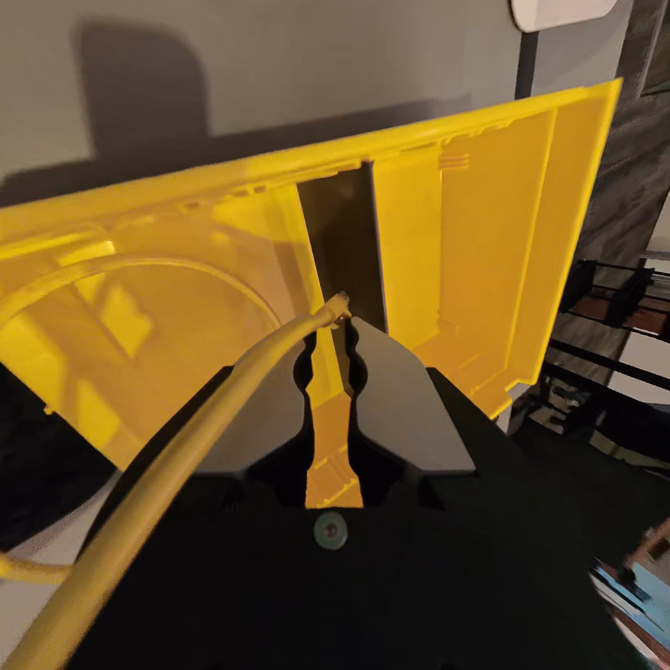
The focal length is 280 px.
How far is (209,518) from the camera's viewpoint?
54 mm

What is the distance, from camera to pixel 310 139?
0.173 meters

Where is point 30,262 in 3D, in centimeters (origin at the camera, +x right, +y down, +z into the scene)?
(-11.2, -2.7, 10.4)

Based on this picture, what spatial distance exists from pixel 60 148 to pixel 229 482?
0.159 metres

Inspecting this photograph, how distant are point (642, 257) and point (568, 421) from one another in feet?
7.143

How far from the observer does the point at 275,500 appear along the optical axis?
5.8cm

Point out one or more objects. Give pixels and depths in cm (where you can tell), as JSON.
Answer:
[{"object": "black divider", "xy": [341, 232], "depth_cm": 15.2}, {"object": "yellow ethernet cord", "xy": [203, 417]}]

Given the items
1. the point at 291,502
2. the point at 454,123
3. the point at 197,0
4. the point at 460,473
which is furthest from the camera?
the point at 291,502

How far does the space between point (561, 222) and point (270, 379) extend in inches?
8.37

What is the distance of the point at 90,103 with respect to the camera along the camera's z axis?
121 millimetres

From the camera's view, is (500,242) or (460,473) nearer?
(460,473)

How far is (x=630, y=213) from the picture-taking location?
7.696ft

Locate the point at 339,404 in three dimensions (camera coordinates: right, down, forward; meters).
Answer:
(0.004, 0.065, 0.262)

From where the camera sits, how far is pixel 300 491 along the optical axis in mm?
199

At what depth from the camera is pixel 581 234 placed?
202.5 cm

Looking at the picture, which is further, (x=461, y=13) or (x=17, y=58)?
(x=461, y=13)

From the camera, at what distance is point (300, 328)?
9.5 cm

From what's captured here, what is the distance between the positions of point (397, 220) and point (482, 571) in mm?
227
